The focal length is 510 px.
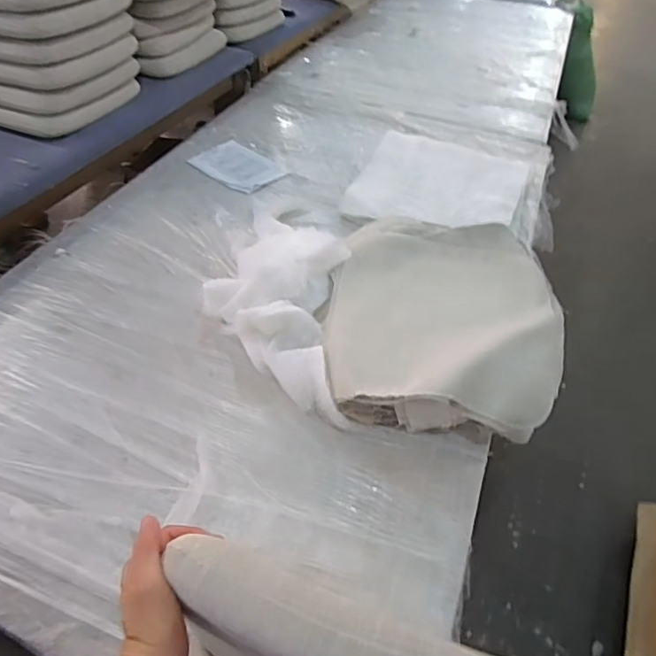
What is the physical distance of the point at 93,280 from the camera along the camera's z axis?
1277 mm

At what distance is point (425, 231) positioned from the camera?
127.5 centimetres

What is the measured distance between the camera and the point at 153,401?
102.5 cm

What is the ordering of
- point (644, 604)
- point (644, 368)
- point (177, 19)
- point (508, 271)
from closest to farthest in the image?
point (508, 271)
point (644, 604)
point (177, 19)
point (644, 368)

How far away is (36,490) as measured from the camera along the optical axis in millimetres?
865

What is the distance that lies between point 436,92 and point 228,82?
0.88 metres

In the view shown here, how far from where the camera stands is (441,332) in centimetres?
102.2

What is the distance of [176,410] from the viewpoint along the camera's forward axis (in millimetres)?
1014

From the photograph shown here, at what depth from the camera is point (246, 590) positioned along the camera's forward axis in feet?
1.43

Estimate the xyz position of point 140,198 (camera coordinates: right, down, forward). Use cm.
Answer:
(-58.5, -40.2, 152.9)

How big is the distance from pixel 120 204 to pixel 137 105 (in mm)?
414

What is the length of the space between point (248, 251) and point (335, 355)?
16.56 inches

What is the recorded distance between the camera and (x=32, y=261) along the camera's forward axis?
1.28 meters

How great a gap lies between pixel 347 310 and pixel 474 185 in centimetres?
85.0

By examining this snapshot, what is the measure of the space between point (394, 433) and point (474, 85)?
1.84 meters

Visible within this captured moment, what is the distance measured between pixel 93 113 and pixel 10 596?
1.38 meters

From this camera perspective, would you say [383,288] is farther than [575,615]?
No

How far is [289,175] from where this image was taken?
5.507 feet

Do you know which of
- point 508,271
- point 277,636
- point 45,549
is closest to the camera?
point 277,636

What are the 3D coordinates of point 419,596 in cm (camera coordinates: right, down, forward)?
(14.1, 42.2, 82.8)

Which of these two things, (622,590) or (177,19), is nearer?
(622,590)

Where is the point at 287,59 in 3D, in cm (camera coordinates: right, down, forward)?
(-19.9, -128.4, 238.9)
